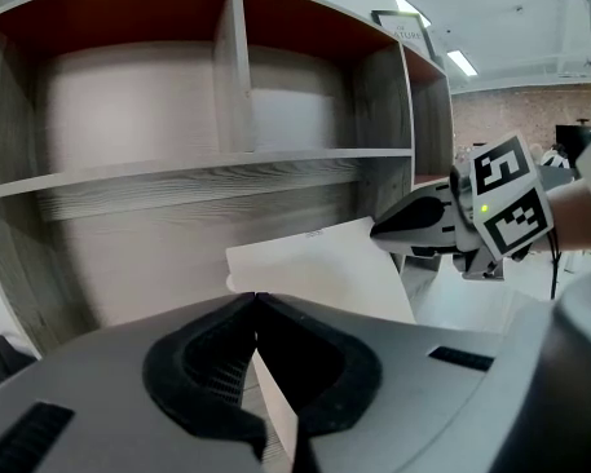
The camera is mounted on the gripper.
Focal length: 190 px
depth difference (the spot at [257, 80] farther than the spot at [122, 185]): 6.7cm
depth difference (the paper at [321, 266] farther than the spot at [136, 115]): 15.3cm
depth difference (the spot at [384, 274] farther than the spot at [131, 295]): 13.0cm
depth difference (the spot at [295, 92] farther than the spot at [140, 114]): 12.0cm
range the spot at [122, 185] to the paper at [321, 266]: 34.0cm
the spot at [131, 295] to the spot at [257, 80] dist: 44.8cm
